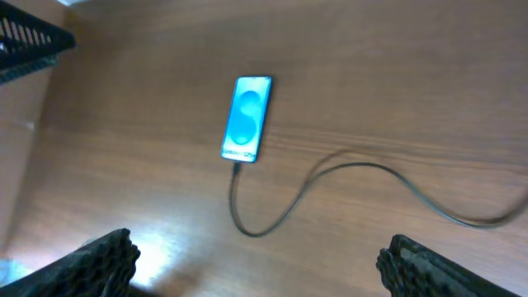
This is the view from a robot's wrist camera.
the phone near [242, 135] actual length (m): 0.157
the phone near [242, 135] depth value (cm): 48.4
